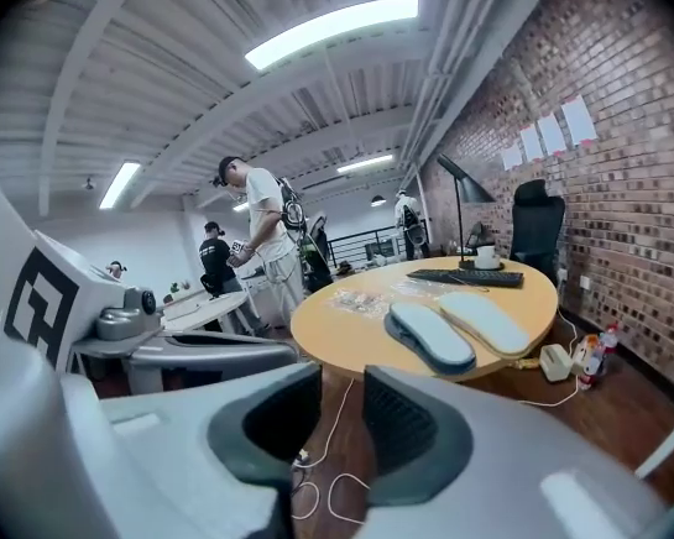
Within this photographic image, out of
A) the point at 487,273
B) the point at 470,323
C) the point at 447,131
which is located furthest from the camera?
the point at 447,131

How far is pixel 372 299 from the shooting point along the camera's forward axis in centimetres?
67.7

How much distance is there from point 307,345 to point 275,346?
394mm

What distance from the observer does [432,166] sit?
374.0 centimetres

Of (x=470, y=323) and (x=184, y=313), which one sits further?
(x=184, y=313)

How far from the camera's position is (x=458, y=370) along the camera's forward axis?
0.840 ft

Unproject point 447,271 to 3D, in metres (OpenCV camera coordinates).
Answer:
(0.448, 0.006, 0.692)

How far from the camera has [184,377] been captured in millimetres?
81

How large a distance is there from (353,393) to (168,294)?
3.32 meters

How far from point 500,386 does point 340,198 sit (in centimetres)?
545.2

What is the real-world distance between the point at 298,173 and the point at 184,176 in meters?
2.79

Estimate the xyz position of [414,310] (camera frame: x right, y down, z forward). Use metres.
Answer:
(0.194, 0.103, 0.436)

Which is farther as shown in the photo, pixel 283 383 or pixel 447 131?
pixel 447 131

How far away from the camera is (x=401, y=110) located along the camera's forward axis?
8.631ft

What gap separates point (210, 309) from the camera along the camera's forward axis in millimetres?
1181

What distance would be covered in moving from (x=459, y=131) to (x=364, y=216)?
3459mm

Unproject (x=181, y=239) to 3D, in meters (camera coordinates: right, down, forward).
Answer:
(-3.671, -0.728, 3.659)

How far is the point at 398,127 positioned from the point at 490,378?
376.3 centimetres

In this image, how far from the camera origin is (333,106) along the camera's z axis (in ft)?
7.98

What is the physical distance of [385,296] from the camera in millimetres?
690

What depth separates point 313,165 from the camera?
441.6 centimetres

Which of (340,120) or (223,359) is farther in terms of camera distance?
(340,120)

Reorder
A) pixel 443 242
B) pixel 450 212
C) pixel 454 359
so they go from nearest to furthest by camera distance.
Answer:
pixel 454 359 < pixel 450 212 < pixel 443 242
